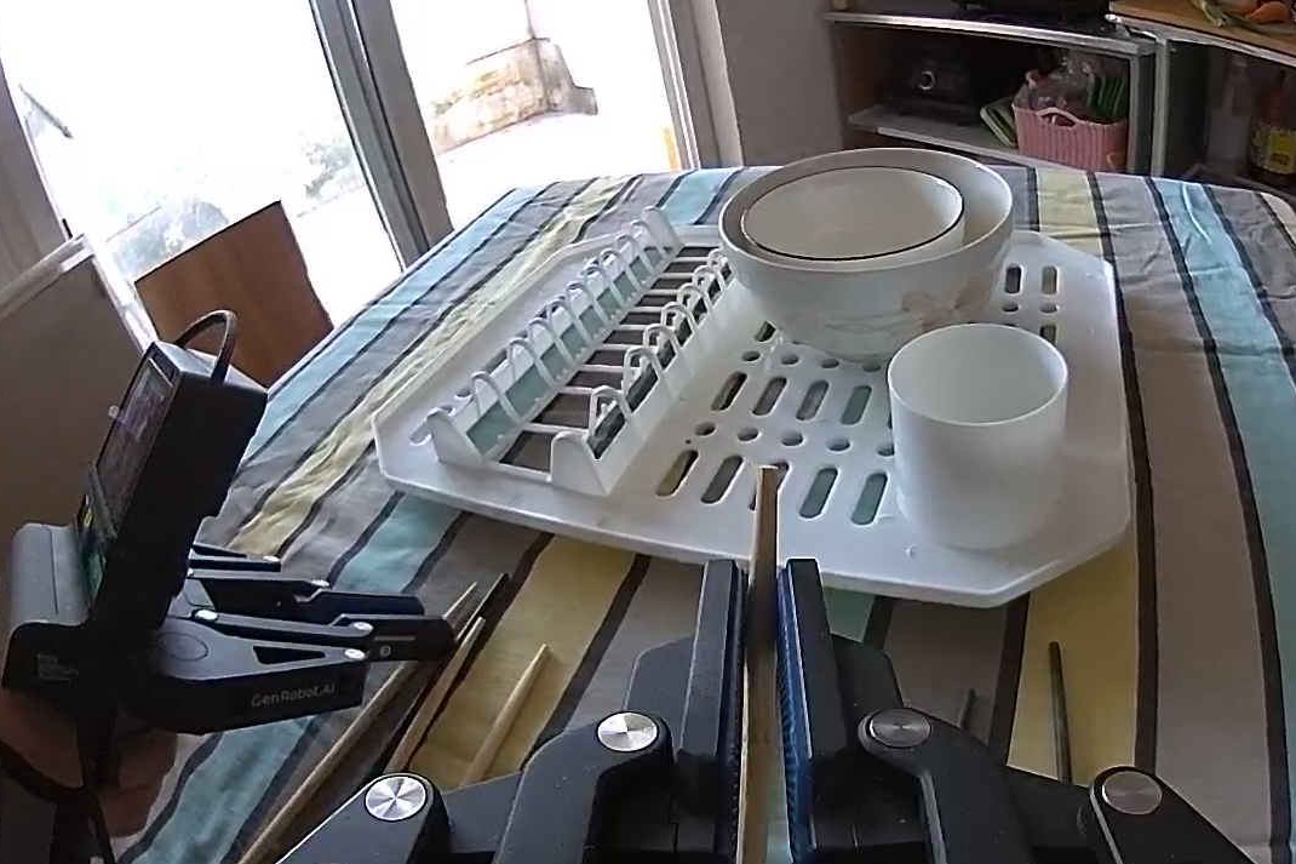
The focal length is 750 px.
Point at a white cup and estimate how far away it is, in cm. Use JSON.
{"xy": [975, 395], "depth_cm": 28.9}
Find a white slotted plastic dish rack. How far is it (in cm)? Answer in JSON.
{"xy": [619, 406], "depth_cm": 37.1}
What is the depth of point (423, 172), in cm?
118.9
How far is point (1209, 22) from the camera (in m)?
0.942
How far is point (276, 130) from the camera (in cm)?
103.3
